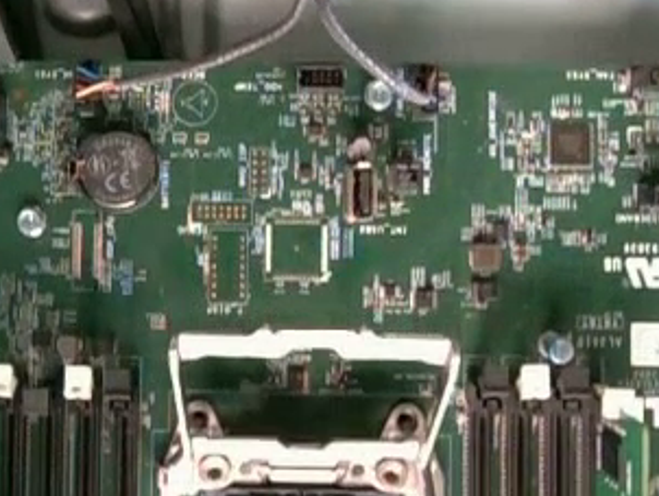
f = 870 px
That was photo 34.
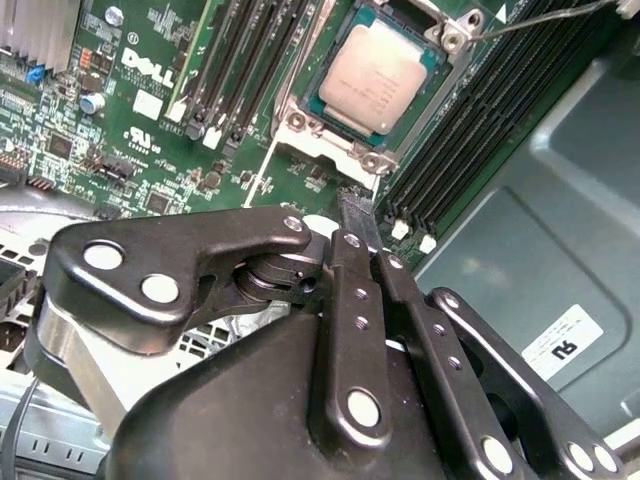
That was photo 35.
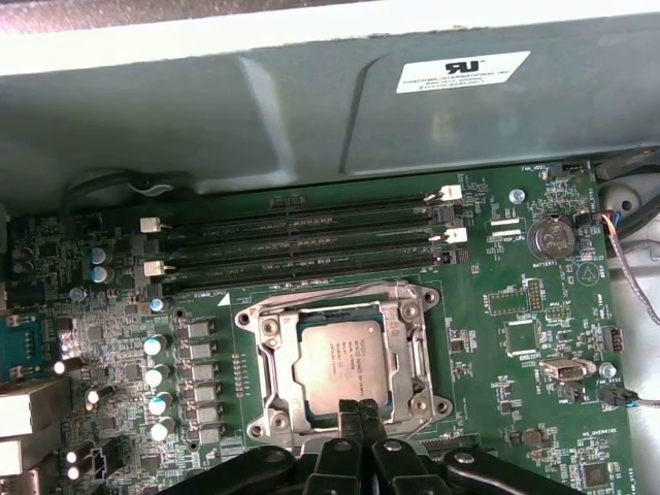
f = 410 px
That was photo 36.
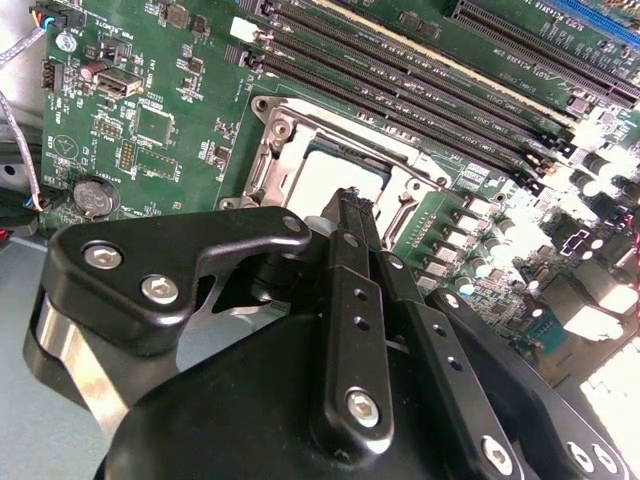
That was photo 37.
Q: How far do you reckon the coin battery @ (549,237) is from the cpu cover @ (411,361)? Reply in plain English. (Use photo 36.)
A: Going straight from the coin battery @ (549,237) to the cpu cover @ (411,361) covers 9.3 cm.
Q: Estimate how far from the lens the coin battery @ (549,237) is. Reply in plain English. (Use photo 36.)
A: The estimated depth of the coin battery @ (549,237) from the camera is 20.5 cm.
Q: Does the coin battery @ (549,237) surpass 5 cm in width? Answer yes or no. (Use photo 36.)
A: no
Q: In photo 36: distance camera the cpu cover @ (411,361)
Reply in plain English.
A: In camera coordinates, the cpu cover @ (411,361) has a depth of 20.1 cm.
